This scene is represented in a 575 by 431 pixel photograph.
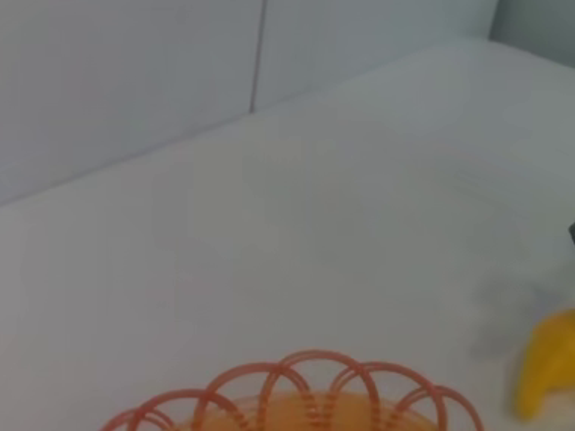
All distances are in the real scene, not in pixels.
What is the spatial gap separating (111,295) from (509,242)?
0.858 ft

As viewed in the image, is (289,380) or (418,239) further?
(418,239)

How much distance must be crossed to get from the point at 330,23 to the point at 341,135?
10.4cm

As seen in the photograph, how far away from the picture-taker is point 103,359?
0.454 meters

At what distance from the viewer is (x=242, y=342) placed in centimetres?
47.9

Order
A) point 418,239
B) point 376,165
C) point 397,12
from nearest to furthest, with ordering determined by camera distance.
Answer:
point 418,239, point 376,165, point 397,12

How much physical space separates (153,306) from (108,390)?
0.072 m

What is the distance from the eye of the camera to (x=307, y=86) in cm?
77.2

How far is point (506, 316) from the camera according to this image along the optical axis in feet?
1.741

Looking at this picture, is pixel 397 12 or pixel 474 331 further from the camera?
pixel 397 12

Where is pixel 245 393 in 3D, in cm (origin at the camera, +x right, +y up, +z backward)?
(-2.0, -8.5, -43.9)

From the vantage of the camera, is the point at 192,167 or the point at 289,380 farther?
the point at 192,167

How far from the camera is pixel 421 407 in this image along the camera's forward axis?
15.85 inches

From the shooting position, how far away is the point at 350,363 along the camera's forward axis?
39.0 centimetres

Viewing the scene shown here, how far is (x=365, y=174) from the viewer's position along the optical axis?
2.179 ft

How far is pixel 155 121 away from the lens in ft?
2.102

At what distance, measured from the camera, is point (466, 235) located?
60.5 cm

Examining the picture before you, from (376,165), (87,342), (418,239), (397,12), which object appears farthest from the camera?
(397,12)

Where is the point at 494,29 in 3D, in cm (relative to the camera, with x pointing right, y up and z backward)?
(21.9, 19.8, -100.3)

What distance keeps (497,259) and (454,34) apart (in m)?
0.416

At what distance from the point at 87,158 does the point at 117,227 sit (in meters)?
0.066

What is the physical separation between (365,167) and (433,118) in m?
0.121

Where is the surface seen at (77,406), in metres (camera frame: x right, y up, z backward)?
(-0.097, -0.088, -0.423)
